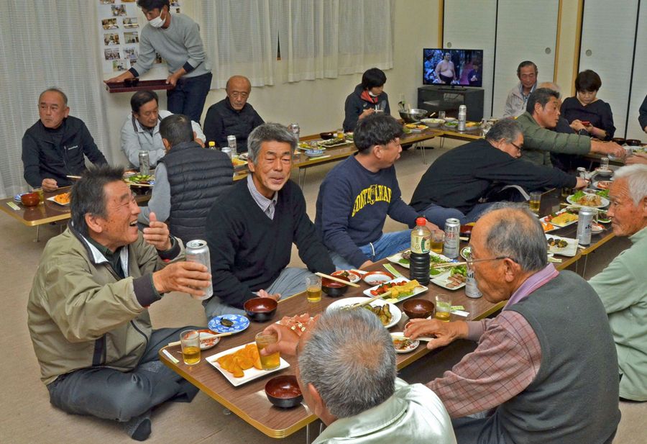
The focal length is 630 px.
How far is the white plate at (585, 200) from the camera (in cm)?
458.6
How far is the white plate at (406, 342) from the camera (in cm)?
257.2
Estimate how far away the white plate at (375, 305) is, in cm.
288.7
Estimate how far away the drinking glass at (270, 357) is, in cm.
247.7
